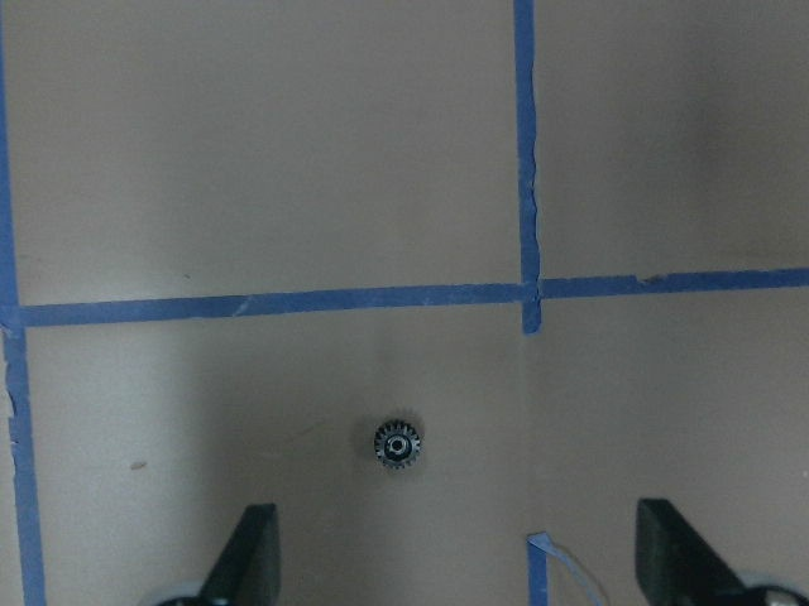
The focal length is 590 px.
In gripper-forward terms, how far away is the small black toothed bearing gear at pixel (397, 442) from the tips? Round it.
~12 cm

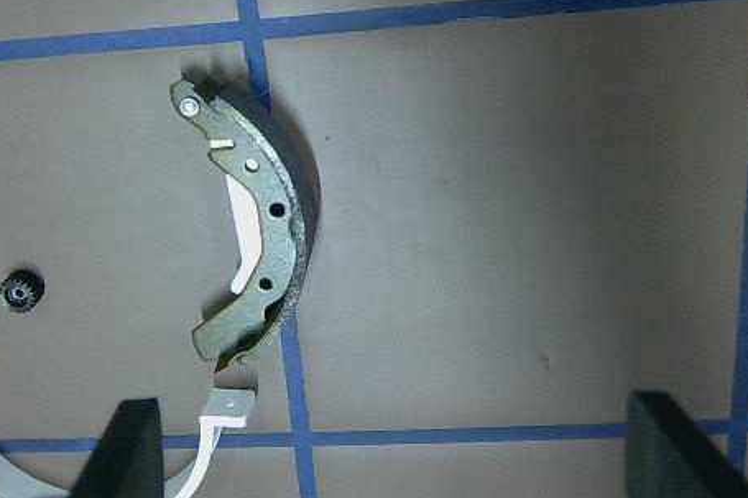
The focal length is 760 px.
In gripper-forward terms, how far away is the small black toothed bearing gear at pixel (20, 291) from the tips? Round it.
~25 cm

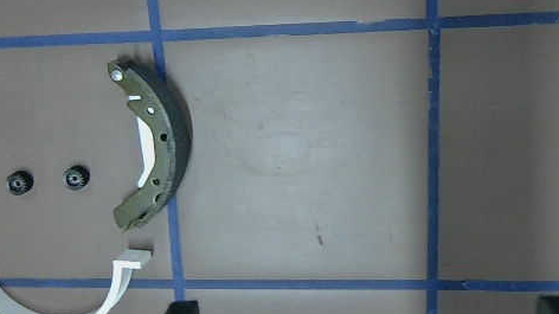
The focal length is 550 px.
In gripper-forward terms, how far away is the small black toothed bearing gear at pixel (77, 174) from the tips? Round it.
~34 cm

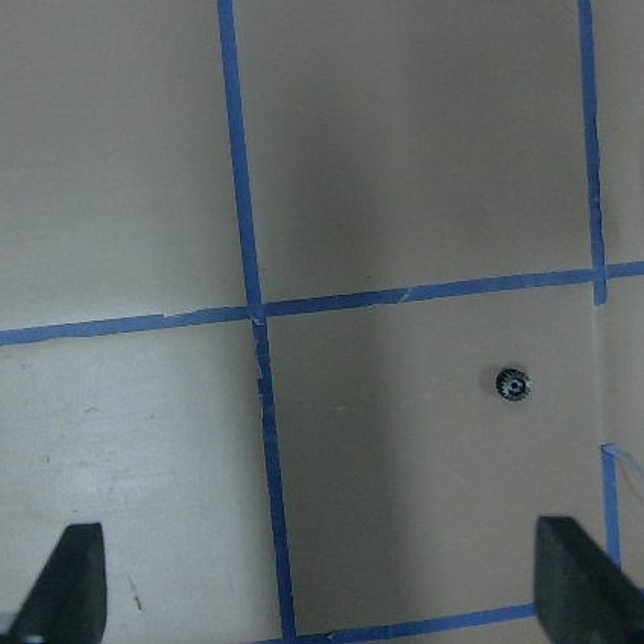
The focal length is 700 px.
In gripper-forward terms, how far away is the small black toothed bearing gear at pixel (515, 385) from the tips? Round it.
~33 cm

